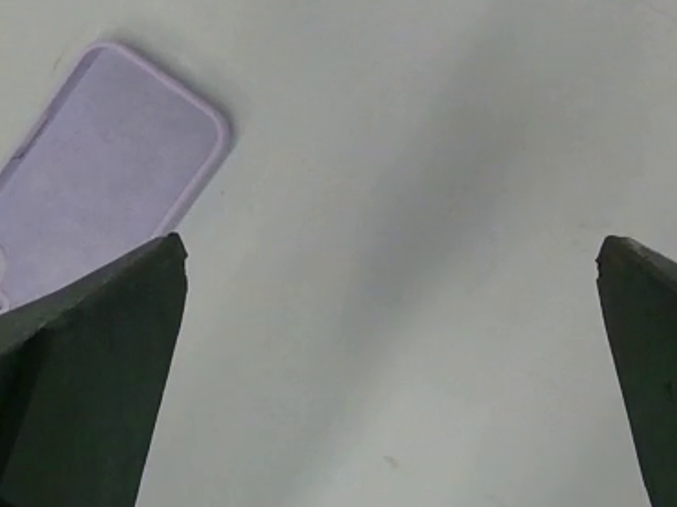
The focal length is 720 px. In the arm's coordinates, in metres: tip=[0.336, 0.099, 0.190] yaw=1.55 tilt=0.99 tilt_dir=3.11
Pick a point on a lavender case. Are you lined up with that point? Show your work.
Lavender case: pixel (123, 150)
Going straight down, the gripper lands at: (390, 246)
Error right in the image ≈ -0.119 m
Error up in the image ≈ 0.044 m
Image right, in the arm's axes = (cos(yaw), sin(yaw)) = (cos(1.55), sin(1.55)) = (0.021, 1.000)
Image up, in the arm's axes = (-sin(yaw), cos(yaw)) = (-1.000, 0.021)
Move = error right · image right + error up · image up = -0.119 · (0.021, 1.000) + 0.044 · (-1.000, 0.021) = (-0.046, -0.118) m
Target = tip + move = (0.336, 0.099) + (-0.046, -0.118) = (0.290, -0.019) m
Distance to move = √((-0.046)² + (-0.118)²) = 0.127 m
Lined up (within 0.02 m)? 0.127 ≥ 0.02, so no
